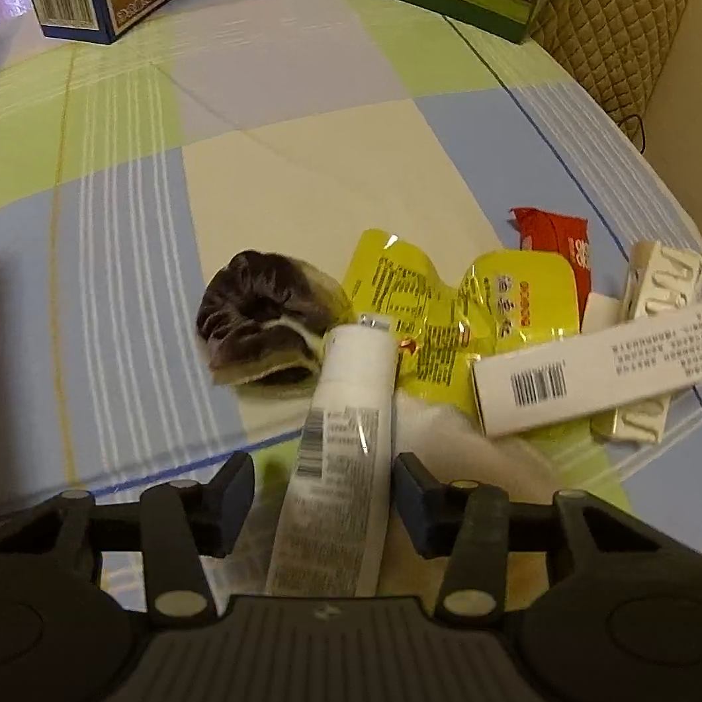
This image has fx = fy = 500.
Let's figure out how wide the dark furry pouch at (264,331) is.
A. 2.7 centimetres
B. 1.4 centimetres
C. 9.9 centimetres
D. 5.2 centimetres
D
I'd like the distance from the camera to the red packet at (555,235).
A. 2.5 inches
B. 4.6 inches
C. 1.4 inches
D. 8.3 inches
D
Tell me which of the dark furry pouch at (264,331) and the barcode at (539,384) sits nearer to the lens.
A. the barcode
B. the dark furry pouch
A
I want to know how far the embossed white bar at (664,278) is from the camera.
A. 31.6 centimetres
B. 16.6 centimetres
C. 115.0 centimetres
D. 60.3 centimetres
B
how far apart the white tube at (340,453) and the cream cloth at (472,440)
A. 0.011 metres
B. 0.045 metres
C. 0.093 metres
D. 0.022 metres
B
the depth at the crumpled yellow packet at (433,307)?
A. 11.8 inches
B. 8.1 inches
B
